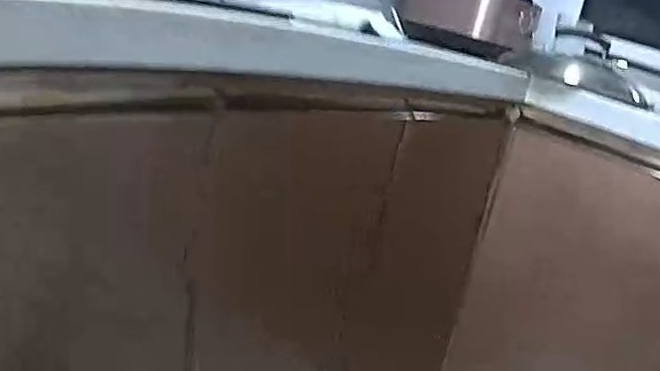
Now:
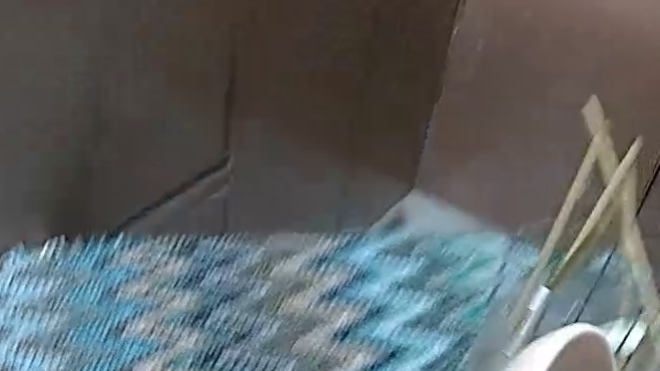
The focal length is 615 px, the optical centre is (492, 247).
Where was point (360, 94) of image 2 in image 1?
[356, 337]
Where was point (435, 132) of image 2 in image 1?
out of view
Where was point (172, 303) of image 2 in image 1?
out of view
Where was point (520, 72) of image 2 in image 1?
[539, 316]
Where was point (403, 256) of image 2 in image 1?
out of view
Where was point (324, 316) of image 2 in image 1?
out of view
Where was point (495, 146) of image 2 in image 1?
out of view
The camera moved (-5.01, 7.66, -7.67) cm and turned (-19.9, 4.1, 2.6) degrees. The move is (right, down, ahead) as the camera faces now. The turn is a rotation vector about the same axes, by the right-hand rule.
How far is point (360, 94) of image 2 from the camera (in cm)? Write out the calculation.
In image 1: (356, 337)
Lens distortion: too large to triangulate
Depth by eye ≈ 86.6 cm
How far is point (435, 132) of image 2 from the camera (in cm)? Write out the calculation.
In image 1: out of view, so can't triangulate
Depth by eye ≈ 121.3 cm
